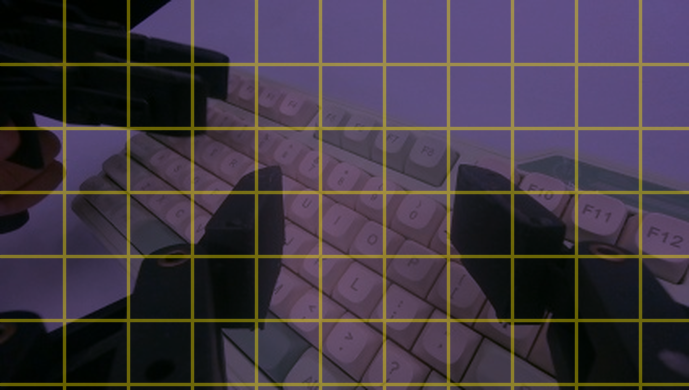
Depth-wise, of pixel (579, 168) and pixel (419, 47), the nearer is pixel (579, 168).
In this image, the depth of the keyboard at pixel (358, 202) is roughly 0.16 meters.
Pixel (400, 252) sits 0.14 meters from the camera.
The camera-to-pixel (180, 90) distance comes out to 0.12 meters.
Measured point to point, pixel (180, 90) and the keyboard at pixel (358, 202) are 0.08 meters apart.
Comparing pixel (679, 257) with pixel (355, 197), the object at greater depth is pixel (355, 197).
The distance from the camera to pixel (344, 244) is 0.15 meters.
